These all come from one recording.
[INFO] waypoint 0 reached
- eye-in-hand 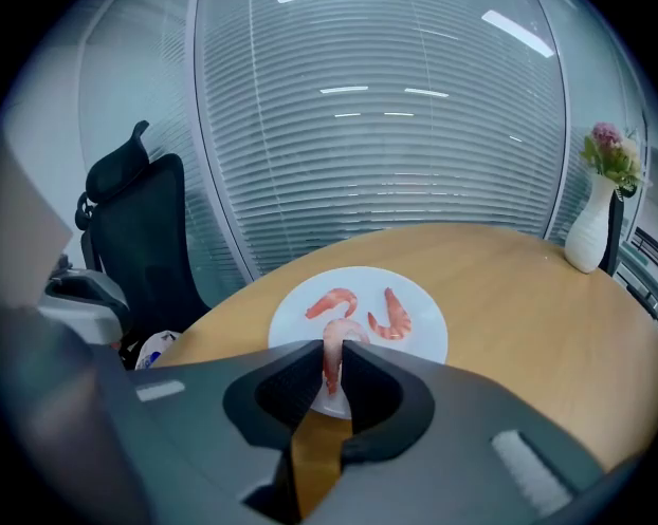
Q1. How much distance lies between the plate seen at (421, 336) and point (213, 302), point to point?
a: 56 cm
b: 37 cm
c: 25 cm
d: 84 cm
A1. d

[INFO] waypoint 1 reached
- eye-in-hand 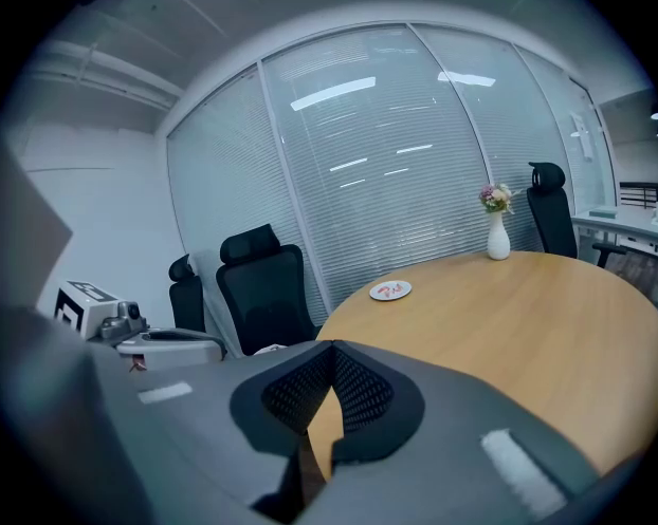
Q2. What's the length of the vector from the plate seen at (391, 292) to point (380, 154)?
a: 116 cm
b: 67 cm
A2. b

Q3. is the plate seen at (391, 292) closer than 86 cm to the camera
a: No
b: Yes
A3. b

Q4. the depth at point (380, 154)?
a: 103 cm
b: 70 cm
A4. b

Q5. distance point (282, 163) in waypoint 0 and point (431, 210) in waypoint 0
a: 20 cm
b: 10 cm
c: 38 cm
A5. c

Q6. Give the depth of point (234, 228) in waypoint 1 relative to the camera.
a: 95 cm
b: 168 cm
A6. a

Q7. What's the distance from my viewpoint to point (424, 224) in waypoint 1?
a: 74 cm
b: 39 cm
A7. a

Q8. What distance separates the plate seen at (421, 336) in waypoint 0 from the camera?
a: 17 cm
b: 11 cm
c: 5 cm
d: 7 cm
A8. b

